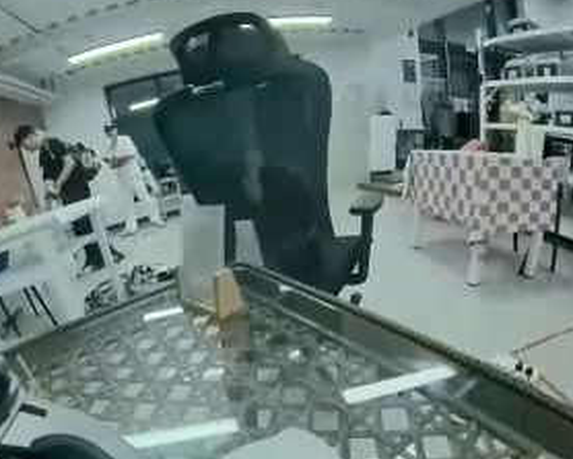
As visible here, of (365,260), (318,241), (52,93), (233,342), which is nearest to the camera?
(233,342)

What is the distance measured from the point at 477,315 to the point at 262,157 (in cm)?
140.1

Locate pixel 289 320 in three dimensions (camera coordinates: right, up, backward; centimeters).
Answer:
(0.5, -11.6, -39.0)

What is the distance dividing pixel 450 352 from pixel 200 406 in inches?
10.16

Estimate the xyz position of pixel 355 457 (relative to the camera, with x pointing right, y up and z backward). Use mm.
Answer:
(58, -167, -190)

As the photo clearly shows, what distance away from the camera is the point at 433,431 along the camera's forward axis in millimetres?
205

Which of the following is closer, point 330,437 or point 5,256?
point 330,437

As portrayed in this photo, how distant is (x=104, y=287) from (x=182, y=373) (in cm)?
228.9

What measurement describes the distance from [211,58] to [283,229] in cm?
46.9

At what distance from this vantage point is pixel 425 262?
225.7 cm

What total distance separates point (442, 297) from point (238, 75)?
160.4 centimetres

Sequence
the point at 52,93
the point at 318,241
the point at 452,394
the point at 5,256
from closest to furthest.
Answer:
the point at 452,394
the point at 318,241
the point at 5,256
the point at 52,93

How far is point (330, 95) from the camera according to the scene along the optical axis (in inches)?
28.95

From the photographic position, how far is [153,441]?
21.1 cm

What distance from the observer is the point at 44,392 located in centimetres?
27.4

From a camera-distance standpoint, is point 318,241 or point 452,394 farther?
point 318,241

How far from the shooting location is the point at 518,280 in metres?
1.863

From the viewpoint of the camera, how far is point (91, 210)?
1642 millimetres

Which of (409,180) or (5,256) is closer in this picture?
(5,256)

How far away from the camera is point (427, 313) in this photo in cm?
157.3

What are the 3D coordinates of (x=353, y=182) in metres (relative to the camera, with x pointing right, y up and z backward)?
(1.179, 0.857, -5.708)

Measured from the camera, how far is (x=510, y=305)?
157.1 cm

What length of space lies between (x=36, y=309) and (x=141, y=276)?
114.6cm
